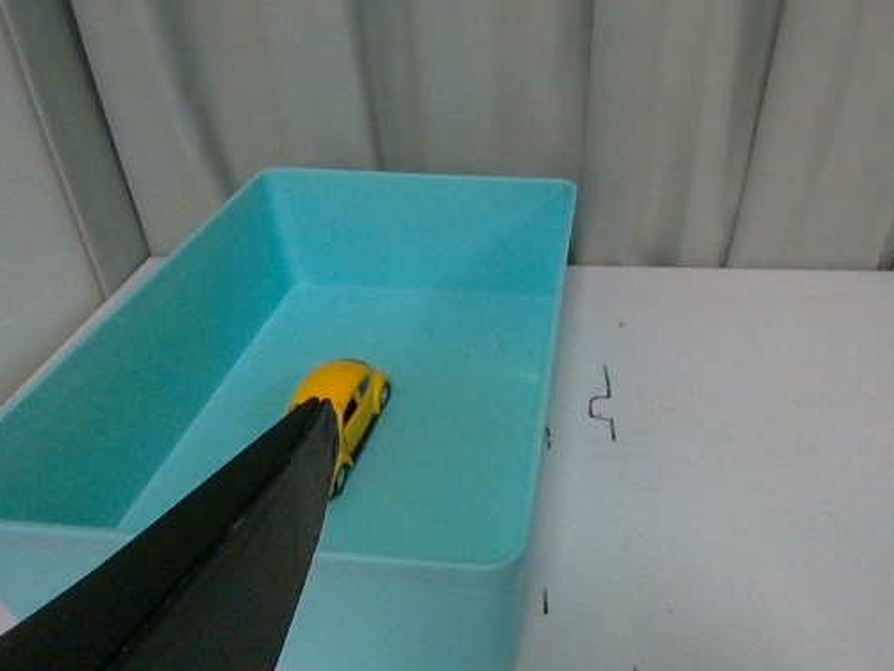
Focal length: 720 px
Question: The glossy yellow beetle toy sideways from the fingers: how far?
Answer: Should be 11.9 centimetres to the left.

Question: Under 50 centimetres from my fingertips to the plain turquoise bin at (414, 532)?
Answer: Yep

Question: How far forward of the tool tip is the glossy yellow beetle toy, along the tool axis?
Answer: I'd say 24.5 centimetres.

